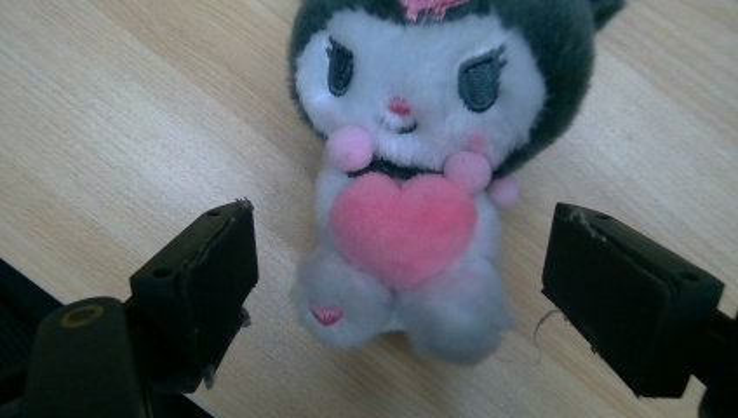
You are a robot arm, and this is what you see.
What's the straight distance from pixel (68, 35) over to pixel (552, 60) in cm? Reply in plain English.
My estimate is 15.0 cm.
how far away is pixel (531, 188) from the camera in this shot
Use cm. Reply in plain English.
Maybe 12.6 cm.
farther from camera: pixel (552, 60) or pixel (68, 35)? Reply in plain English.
It would be pixel (68, 35).
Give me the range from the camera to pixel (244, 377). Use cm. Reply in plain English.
About 13.6 cm from the camera.
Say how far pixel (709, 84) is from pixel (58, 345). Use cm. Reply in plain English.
About 18.0 cm, straight-line.
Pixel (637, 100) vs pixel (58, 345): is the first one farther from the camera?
Yes
